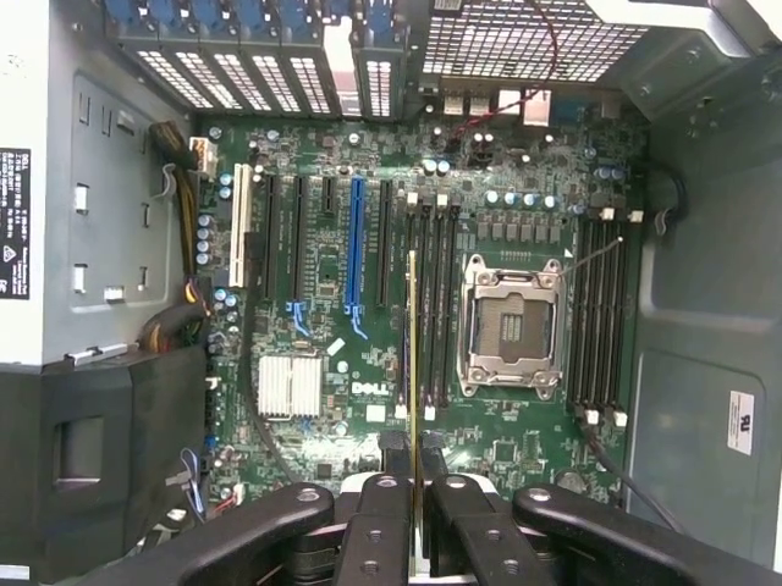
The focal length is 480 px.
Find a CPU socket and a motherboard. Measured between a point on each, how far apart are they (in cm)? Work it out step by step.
CPU socket: at (508, 329), depth ≈ 34.8 cm
Motherboard: at (519, 219), depth ≈ 34.7 cm
Offset in the image plane ≈ 8.0 cm
Depth offset = 34.8 - 34.7 = 0.1 cm
Distance = √(offset in the image plane² + depth offset²) = √(8.0² + 0.1²) = 8.0 cm
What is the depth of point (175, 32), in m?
0.235
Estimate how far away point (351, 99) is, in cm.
30.7
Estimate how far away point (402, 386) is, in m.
0.353
